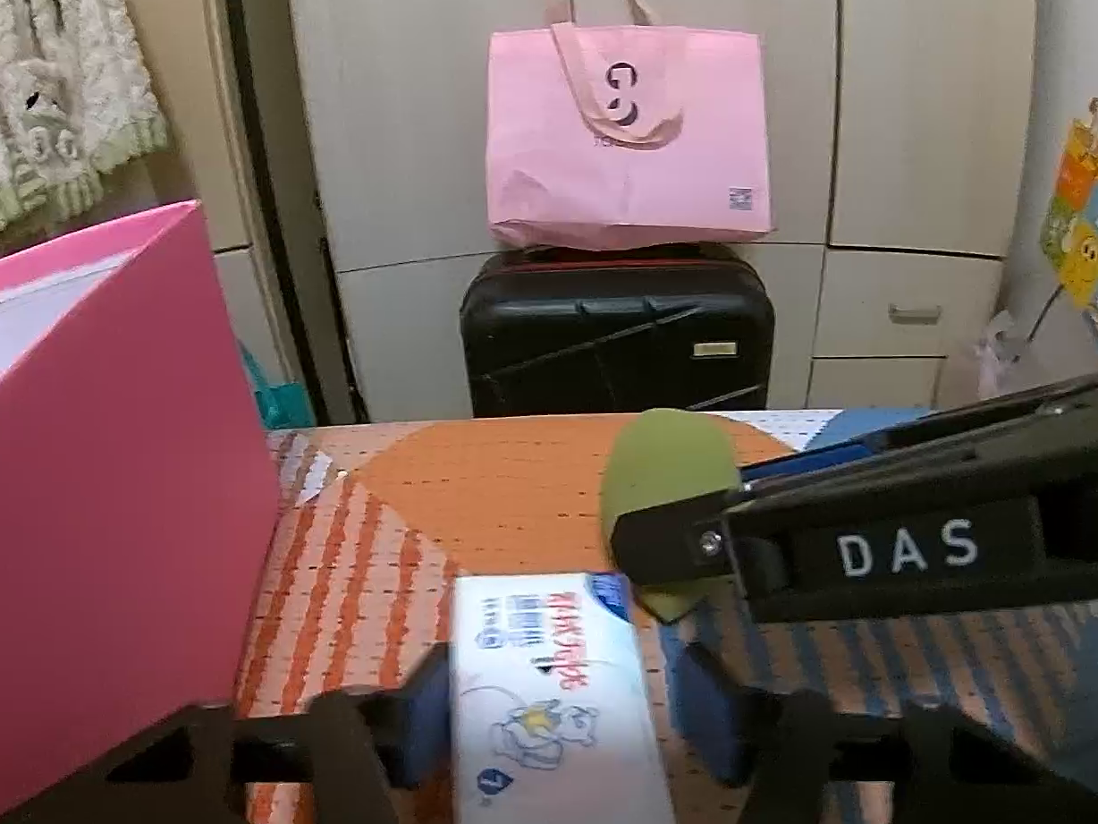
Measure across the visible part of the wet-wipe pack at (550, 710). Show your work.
True size ≈ 4.1 cm
Edges: (453, 713), (648, 708)
Apparent size = √((648 − 453)² + (713 − 708)²) = 195 px
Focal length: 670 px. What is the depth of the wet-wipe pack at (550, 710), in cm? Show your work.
Depth = focal length × true size ÷ apparent size = 670 × 4.1 ÷ 195 = 14.1 cm
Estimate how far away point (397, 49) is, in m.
0.667
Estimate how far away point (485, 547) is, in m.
0.205
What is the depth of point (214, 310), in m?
0.170
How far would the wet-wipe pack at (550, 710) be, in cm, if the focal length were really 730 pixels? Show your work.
Depth = focal length × true size ÷ apparent size = 730 × 4.1 ÷ 195 = 15.3 cm
